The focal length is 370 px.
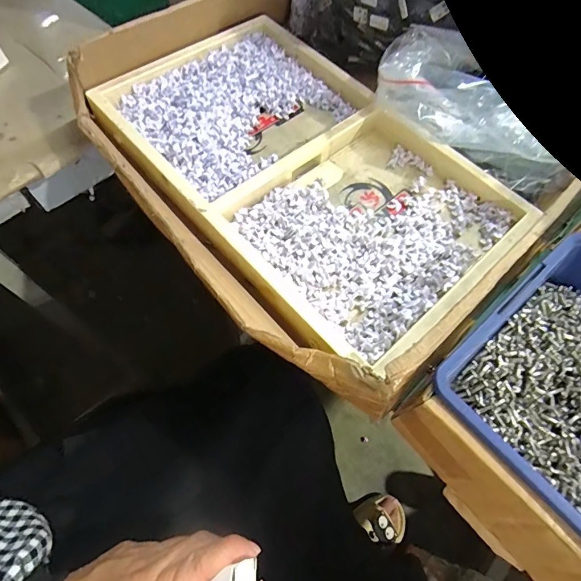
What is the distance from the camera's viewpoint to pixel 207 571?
0.232 metres

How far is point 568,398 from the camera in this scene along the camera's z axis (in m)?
0.207

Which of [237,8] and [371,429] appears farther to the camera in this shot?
[371,429]

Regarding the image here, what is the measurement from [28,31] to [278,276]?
46.1cm

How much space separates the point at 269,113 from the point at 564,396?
30.6 cm

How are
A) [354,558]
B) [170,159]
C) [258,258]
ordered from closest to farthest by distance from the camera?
[258,258], [170,159], [354,558]

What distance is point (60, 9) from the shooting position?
0.429m

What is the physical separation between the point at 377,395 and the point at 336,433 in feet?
2.619

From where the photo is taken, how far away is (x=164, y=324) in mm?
1086

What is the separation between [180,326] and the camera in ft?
3.585

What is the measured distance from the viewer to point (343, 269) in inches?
10.48

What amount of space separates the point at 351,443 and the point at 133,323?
2.236ft

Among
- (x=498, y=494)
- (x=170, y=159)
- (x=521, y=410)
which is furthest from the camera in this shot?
(x=170, y=159)

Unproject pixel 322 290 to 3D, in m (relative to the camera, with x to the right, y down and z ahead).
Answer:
(0.022, 0.000, 0.256)

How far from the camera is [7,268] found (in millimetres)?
431

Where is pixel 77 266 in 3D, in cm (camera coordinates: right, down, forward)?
(-61.4, -6.8, 107.3)

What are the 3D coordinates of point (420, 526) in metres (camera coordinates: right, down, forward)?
(0.293, 0.532, 0.837)

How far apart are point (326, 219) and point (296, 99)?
139 mm

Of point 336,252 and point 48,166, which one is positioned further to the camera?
point 48,166

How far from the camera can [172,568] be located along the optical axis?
0.234 m

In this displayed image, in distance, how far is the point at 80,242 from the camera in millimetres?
1112

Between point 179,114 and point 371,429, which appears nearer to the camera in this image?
point 179,114

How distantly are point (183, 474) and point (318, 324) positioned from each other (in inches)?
8.95
